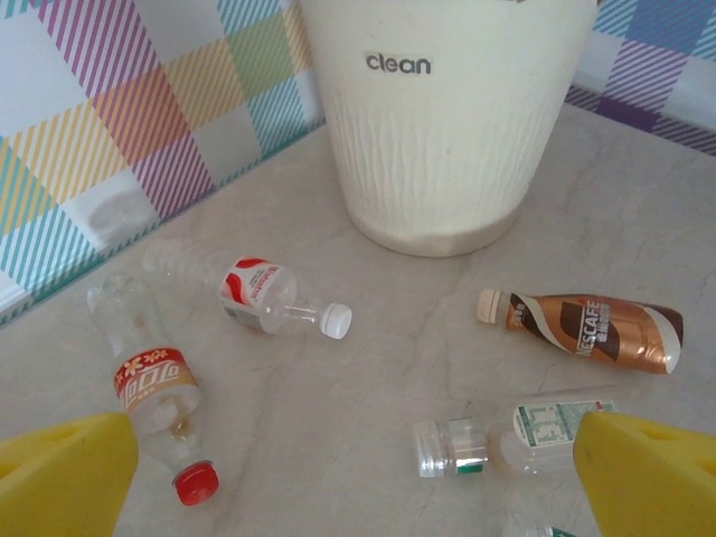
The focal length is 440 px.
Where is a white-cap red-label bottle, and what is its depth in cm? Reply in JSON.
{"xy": [273, 301], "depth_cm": 41.1}
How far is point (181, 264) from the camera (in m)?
0.447
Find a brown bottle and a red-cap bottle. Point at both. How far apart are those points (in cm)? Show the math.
Brown bottle: at (593, 330), depth ≈ 36.8 cm
Red-cap bottle: at (157, 392), depth ≈ 35.6 cm
Gap across the image ≈ 36.6 cm
Depth gap = 36.8 - 35.6 = 1.2 cm
Distance = √(gap across the image² + depth gap²) = √(36.6² + 1.2²) = 36.6 cm
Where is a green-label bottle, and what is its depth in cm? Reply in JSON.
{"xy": [503, 437], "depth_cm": 33.3}
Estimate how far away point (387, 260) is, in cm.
50.0
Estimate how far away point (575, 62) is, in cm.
34.0
